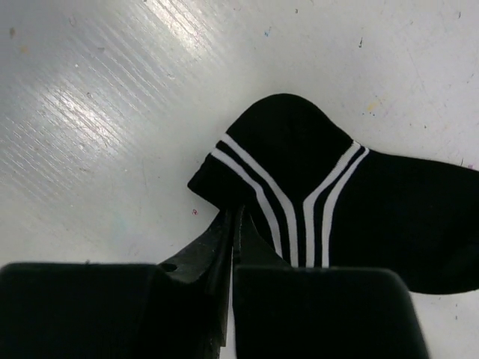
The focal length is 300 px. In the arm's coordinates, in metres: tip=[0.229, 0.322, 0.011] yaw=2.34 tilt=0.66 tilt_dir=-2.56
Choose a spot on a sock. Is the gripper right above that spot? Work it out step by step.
Sock: at (330, 201)
Going straight down, the gripper lands at: (234, 212)
Error right in the picture ≈ 0.051 m
Error up in the picture ≈ 0.004 m
Picture right, in the arm's axes = (cos(yaw), sin(yaw)) = (cos(2.34), sin(2.34)) = (-0.696, 0.718)
Picture up, in the arm's axes = (-sin(yaw), cos(yaw)) = (-0.718, -0.696)
Move = error right · picture right + error up · picture up = 0.051 · (-0.696, 0.718) + 0.004 · (-0.718, -0.696) = (-0.038, 0.034) m
Goal = tip + move = (0.229, 0.322) + (-0.038, 0.034) = (0.191, 0.356) m
Distance to move = √((-0.038)² + 0.034²) = 0.051 m
Lined up (within 0.02 m)? 0.051 ≥ 0.02, so no
